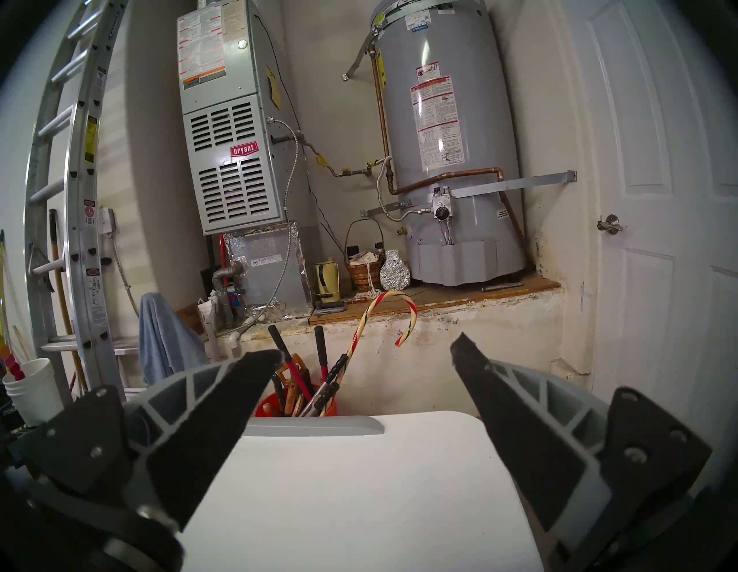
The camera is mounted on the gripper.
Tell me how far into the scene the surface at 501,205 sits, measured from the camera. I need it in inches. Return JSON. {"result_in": 47.2}
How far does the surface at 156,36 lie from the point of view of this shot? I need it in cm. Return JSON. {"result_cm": 113.3}
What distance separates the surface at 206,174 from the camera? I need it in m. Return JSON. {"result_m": 1.087}
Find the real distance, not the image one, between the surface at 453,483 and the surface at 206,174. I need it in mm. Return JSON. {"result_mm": 1285}
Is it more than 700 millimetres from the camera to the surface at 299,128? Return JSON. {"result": true}
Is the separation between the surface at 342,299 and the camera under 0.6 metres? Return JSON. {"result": false}
